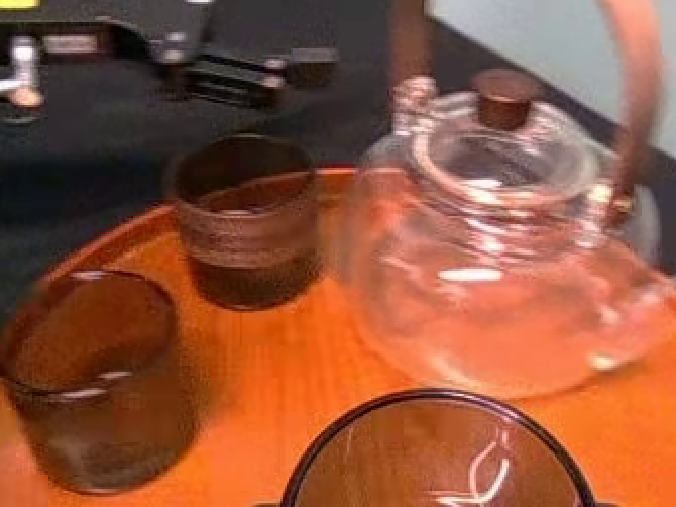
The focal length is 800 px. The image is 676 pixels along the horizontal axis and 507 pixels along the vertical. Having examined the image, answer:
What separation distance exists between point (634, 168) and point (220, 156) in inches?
8.32

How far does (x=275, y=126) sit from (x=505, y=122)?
10.01 inches

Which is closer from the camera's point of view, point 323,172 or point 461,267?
point 461,267

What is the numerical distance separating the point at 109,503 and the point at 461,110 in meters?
0.212

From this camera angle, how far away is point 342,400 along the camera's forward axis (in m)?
0.344

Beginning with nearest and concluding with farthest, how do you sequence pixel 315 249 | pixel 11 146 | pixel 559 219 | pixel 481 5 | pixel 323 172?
1. pixel 559 219
2. pixel 315 249
3. pixel 323 172
4. pixel 11 146
5. pixel 481 5

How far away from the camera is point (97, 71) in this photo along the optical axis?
23.97 inches

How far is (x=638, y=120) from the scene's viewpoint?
262 mm

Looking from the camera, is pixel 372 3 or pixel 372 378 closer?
pixel 372 378

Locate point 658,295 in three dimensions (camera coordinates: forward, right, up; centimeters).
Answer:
(29.4, 12.3, -1.6)

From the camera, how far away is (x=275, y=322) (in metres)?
0.385

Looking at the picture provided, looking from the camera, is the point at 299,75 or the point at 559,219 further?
the point at 299,75

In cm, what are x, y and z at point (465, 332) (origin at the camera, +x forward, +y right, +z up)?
(31.6, 5.1, -3.2)

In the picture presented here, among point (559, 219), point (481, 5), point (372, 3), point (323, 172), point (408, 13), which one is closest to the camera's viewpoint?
point (559, 219)

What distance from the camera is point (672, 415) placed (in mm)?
328

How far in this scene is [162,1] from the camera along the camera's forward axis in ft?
1.181

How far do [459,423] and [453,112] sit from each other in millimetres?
184

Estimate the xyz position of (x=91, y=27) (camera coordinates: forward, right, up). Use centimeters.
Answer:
(35.2, -10.4, 9.6)

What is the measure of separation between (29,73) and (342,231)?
0.479ft

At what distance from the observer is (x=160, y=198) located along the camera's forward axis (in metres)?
0.476

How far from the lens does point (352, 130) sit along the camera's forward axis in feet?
1.756

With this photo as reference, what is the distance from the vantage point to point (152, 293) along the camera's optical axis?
322 mm

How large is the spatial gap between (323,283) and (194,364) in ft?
0.258
